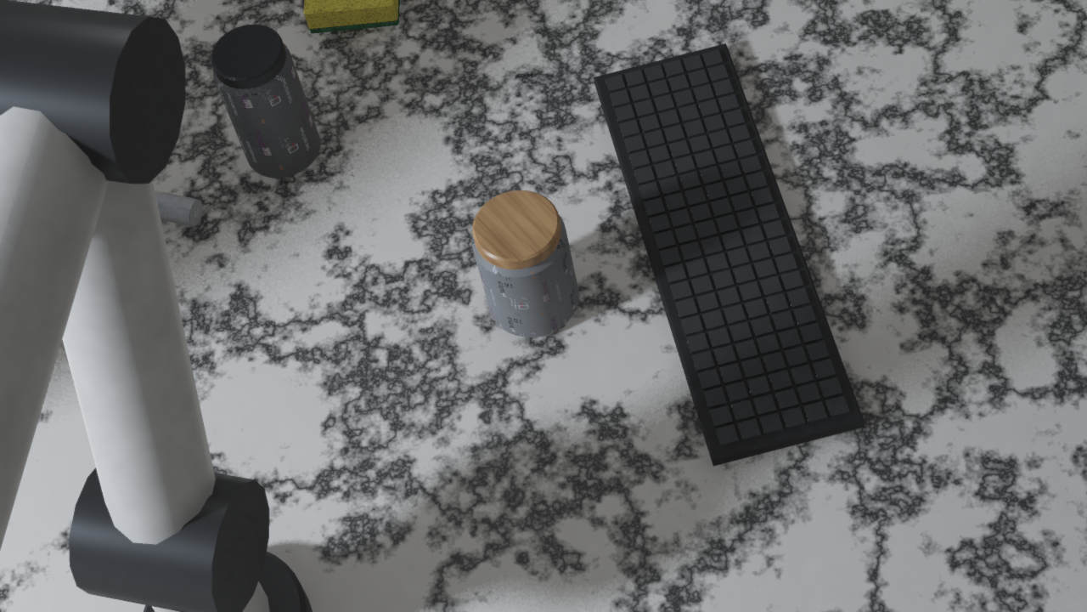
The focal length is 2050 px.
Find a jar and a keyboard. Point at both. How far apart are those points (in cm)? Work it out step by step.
Jar: pixel (525, 263), depth ≈ 170.9 cm
Keyboard: pixel (725, 257), depth ≈ 180.4 cm
Gap in the image plane ≈ 17.6 cm
Depth gap = 180.4 - 170.9 = 9.5 cm
Straight-line distance = √(gap in the image plane² + depth gap²) = √(17.6² + 9.5²) = 20.0 cm
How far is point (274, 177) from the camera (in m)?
1.932
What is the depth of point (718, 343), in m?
1.752
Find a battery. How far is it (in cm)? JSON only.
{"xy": [179, 208], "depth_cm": 190.4}
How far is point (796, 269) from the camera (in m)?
1.787
